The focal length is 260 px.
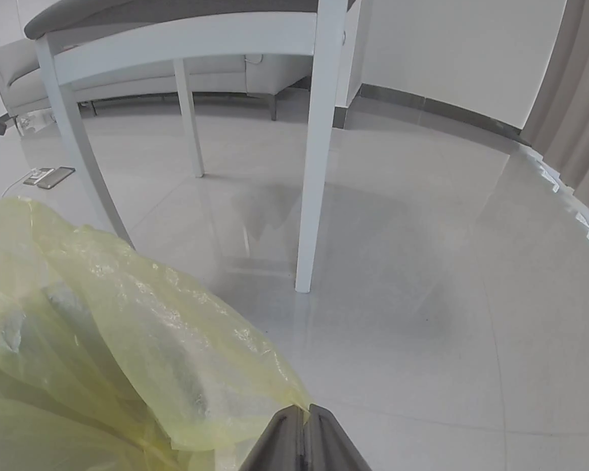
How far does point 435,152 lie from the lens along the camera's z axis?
1021 mm

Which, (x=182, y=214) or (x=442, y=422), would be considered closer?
(x=442, y=422)

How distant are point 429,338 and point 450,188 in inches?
23.27

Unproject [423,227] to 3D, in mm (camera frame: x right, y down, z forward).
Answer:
(320, -25, 616)

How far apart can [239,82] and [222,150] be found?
0.40 meters

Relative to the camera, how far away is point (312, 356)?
14.32 inches

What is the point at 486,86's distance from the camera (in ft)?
4.36

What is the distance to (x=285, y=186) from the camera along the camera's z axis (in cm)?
72.1

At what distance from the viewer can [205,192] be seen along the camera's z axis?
69.3 centimetres

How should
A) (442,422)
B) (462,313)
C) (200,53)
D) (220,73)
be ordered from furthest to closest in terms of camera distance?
1. (220,73)
2. (462,313)
3. (442,422)
4. (200,53)

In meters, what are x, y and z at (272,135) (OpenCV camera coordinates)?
(-0.087, -0.396, 1.017)

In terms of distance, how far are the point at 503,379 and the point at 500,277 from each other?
0.26m

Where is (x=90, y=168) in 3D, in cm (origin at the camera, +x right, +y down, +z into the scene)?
(-30.2, -10.8, 33.2)

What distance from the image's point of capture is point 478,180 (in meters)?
0.86

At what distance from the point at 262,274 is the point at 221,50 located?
1.179ft

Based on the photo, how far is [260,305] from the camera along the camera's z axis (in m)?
0.43

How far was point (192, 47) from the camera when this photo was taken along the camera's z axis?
22.6cm

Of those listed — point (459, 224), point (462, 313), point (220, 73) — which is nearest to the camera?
point (462, 313)

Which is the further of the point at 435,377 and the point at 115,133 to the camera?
the point at 115,133

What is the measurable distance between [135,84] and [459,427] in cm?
171.3

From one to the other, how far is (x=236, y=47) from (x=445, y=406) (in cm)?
51.5

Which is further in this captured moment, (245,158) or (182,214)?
(245,158)

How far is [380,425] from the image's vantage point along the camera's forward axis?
0.29m
